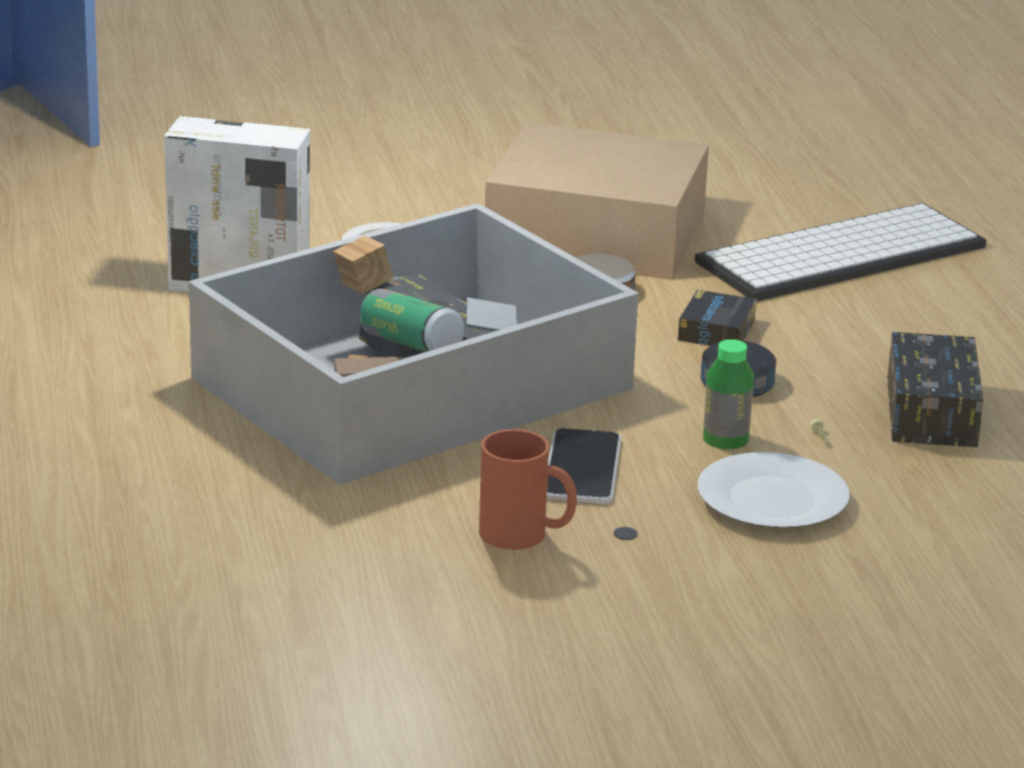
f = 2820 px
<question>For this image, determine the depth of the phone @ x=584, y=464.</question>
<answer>The depth is 3.01m.</answer>
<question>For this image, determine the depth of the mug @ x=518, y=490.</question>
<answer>The depth is 2.83m.</answer>
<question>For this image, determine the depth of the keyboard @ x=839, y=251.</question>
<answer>The depth is 3.51m.</answer>
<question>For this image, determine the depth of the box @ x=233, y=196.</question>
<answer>The depth is 3.32m.</answer>
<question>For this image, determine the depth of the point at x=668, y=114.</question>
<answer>The depth is 3.95m.</answer>
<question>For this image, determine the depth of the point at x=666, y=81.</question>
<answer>The depth is 4.07m.</answer>
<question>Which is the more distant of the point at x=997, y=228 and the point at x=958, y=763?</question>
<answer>The point at x=997, y=228 is deeper.</answer>
